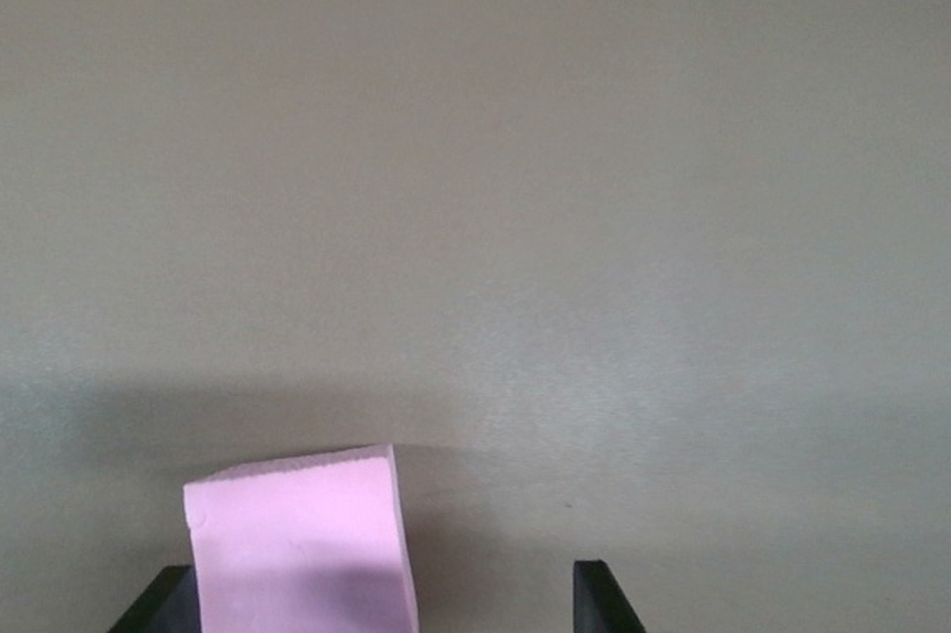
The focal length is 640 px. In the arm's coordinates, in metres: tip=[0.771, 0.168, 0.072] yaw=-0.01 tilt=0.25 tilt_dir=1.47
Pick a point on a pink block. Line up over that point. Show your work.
Pink block: pixel (303, 576)
Spot straight below the gripper: (389, 559)
Error right in the picture ≈ -0.024 m
Error up in the picture ≈ -0.004 m
Picture right, in the arm's axes = (cos(yaw), sin(yaw)) = (cos(-0.01), sin(-0.01)) = (1.000, -0.010)
Picture up, in the arm's axes = (-sin(yaw), cos(yaw)) = (0.010, 1.000)
Move = error right · picture right + error up · picture up = -0.024 · (1.000, -0.010) + (-0.004) · (0.010, 1.000) = (-0.024, -0.004) m
Target = tip + move = (0.771, 0.168) + (-0.024, -0.004) = (0.747, 0.164) m
Distance to move = √((-0.024)² + (-0.004)²) = 0.024 m
Lined up to begin with (within 0.02 m)? 0.024 ≥ 0.02, so no
